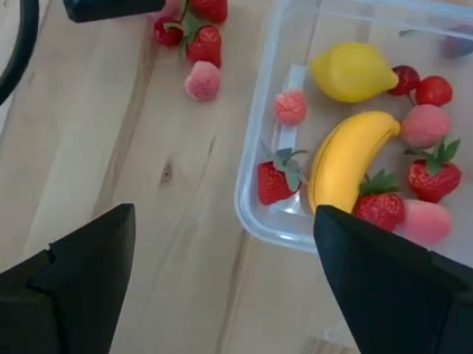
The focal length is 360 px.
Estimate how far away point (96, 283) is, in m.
0.074
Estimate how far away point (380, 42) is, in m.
0.296
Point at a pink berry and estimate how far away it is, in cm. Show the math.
Location: (427, 121)
Edge pixels: (409, 111), (439, 140)
Span in the image = √((439 - 409)² + (140 - 111)²) = 42 px
Real span ≈ 2.8 cm
Distance = focal length · real span / span in the image = 360 · 2.8 / 42 = 24.0 cm
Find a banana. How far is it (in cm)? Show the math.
Location: (352, 143)
Edge pixels: (322, 145), (365, 171)
Span in the image = √((365 - 322)² + (171 - 145)²) = 50 px
Real span ≈ 3.4 cm
Distance = focal length · real span / span in the image = 360 · 3.4 / 50 = 24.5 cm
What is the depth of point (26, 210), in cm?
28.6
